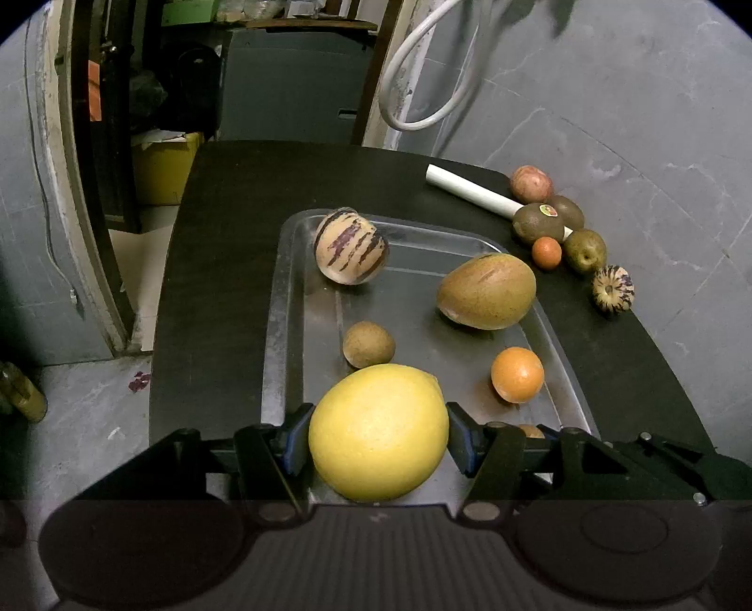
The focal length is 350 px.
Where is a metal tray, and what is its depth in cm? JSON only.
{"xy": [287, 292], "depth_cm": 20.1}
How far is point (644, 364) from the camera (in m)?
0.282
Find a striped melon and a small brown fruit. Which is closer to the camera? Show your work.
Striped melon: at (350, 252), depth ≈ 20.8 cm
Small brown fruit: at (368, 344), depth ≈ 18.3 cm
Compare the depths: 18.3 < 20.8
Answer: small brown fruit
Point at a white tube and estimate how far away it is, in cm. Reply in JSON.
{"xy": [470, 191], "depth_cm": 37.4}
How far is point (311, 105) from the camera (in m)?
0.863
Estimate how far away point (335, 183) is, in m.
0.336
